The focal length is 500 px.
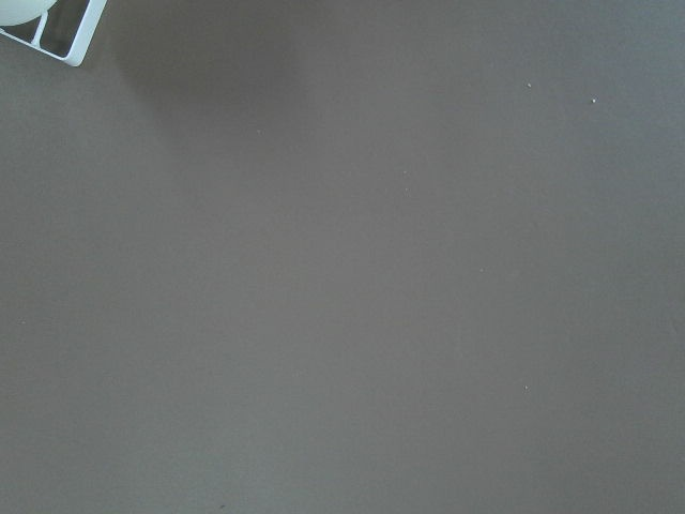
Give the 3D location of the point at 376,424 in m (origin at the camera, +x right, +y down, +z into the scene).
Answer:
(0.022, 0.111, 0.336)

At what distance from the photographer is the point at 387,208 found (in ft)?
1.07

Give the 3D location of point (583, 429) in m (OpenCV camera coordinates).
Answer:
(0.160, 0.113, 0.330)

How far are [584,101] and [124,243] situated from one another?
0.31m

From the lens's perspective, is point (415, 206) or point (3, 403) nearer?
point (415, 206)

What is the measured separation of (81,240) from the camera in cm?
33.6

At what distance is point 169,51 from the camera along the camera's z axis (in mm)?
325

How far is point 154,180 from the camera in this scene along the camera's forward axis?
1.085 feet

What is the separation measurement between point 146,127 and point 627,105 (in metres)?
0.31

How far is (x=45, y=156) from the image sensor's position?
0.33 metres

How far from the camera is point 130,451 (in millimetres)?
344

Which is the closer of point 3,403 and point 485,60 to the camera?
point 485,60

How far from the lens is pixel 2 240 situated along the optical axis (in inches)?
13.30

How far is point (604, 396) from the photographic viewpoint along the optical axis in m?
0.33

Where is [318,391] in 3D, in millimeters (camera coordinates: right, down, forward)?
(-17, 89, 336)

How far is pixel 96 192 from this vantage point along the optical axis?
0.33 metres

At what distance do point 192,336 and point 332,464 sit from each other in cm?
12.9

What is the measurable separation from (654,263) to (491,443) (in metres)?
0.16

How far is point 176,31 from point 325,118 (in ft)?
0.37

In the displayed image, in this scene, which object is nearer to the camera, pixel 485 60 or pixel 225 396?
pixel 485 60

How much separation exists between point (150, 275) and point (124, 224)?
0.04 meters
